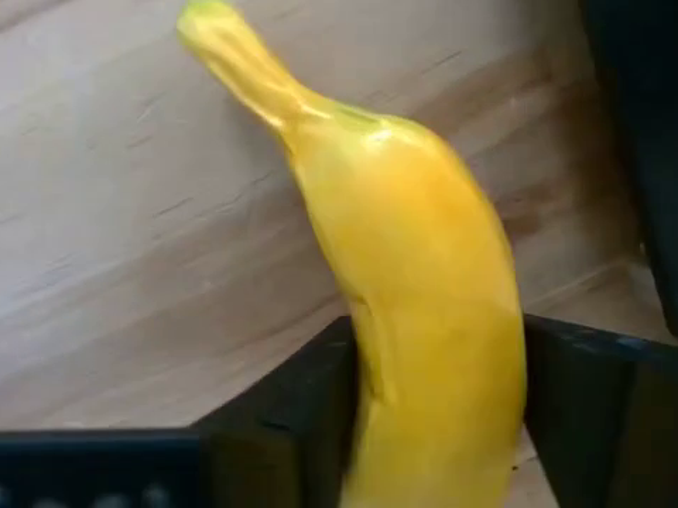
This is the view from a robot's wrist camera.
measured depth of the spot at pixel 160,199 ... 10.5 cm
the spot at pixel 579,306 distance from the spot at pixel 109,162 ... 11.4 cm
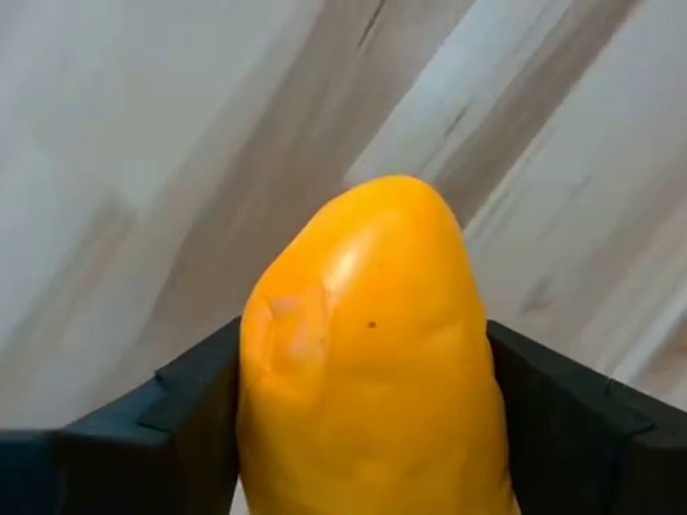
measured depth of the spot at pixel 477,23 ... 15.4 cm
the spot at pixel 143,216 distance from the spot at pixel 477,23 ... 12.6 cm
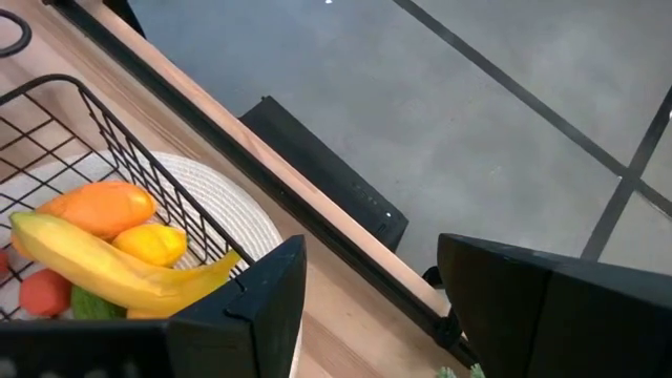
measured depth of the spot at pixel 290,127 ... 83.4 cm
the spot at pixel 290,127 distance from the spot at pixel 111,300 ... 61.0 cm
